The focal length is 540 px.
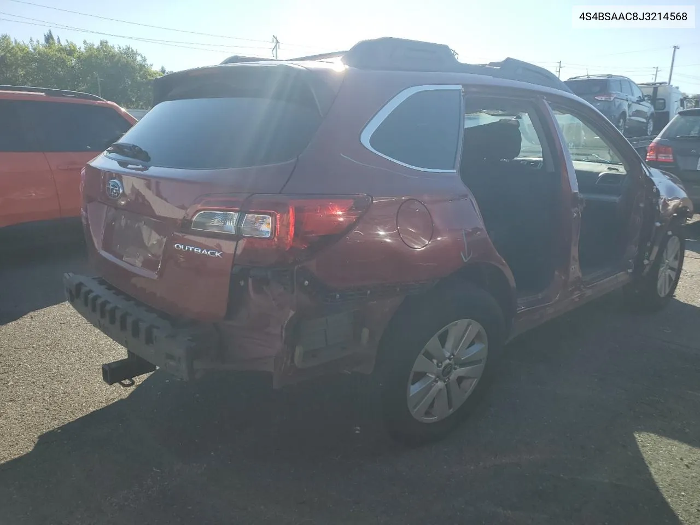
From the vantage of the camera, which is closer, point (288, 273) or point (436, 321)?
point (288, 273)

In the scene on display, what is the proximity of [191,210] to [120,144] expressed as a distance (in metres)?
0.96

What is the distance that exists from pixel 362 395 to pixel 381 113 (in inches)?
59.0

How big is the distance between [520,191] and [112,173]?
274 centimetres

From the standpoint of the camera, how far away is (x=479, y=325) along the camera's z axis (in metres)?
2.79

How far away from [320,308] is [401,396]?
0.68 metres

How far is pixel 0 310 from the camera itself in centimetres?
454

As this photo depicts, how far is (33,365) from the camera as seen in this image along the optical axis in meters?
3.55

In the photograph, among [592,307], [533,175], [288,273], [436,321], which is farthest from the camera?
[592,307]

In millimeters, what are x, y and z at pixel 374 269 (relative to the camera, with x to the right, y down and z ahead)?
(102, 31, 2262)

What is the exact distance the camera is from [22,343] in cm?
389

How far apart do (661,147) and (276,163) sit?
749 cm

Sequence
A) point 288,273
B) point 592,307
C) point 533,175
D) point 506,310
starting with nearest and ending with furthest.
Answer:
point 288,273 → point 506,310 → point 533,175 → point 592,307

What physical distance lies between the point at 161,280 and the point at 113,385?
1358mm

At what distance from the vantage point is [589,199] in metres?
4.55

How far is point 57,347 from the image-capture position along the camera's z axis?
381 centimetres

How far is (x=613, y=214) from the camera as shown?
4.38 m

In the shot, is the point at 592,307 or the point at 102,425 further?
the point at 592,307

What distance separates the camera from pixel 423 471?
258 cm

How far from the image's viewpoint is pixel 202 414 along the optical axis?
3.03 metres

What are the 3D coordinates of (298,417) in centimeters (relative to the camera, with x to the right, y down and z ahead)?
(-28, 86, 301)

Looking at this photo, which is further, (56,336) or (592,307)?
(592,307)

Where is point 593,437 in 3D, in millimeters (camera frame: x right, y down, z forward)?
(1294, 931, 2881)
